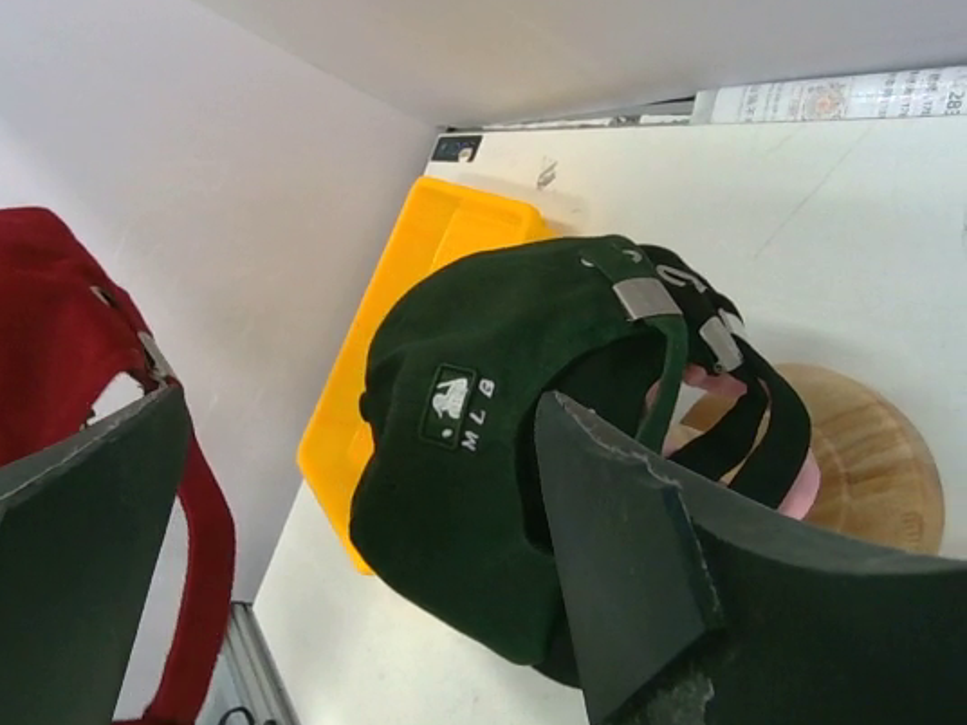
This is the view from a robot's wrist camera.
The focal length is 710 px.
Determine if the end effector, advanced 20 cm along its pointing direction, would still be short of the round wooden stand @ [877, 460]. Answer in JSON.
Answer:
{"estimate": false}
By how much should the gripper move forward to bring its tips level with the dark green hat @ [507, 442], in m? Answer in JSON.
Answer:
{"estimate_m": 0.048}
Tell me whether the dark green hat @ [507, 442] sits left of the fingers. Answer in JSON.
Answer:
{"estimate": false}
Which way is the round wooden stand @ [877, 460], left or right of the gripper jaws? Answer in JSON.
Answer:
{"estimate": "right"}
